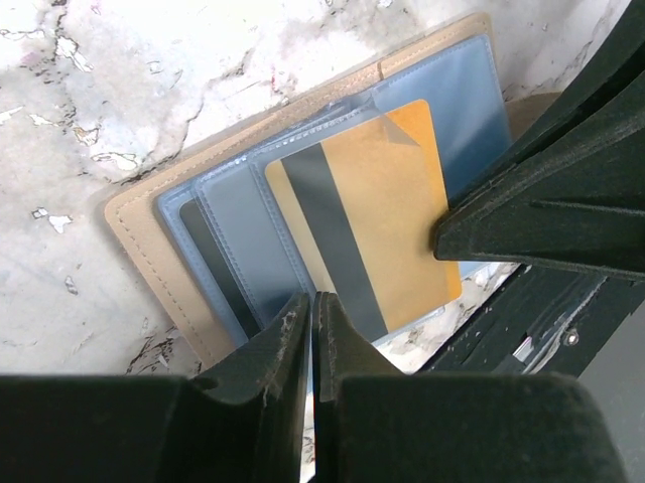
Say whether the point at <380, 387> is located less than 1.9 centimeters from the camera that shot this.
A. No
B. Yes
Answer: A. No
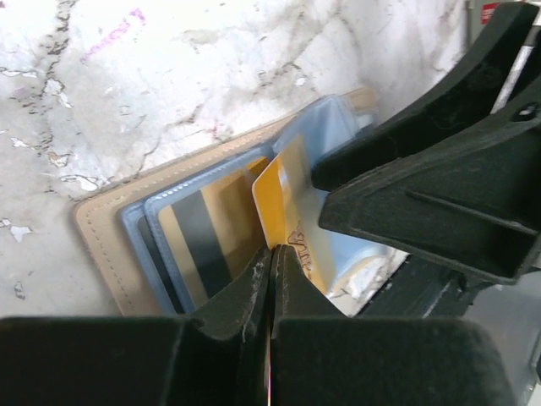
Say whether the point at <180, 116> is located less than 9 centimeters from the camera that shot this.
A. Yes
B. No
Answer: B. No
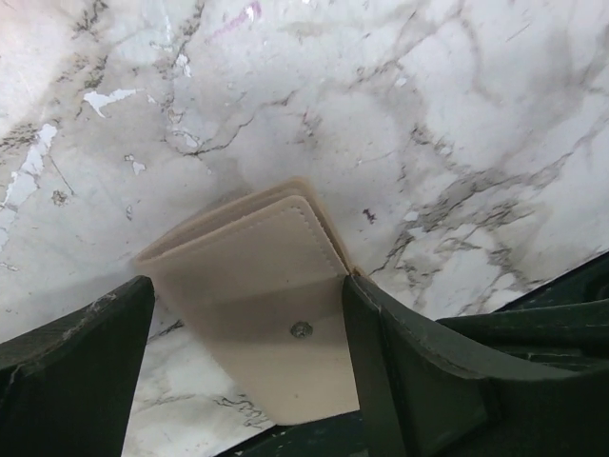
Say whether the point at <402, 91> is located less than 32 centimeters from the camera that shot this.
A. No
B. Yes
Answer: B. Yes
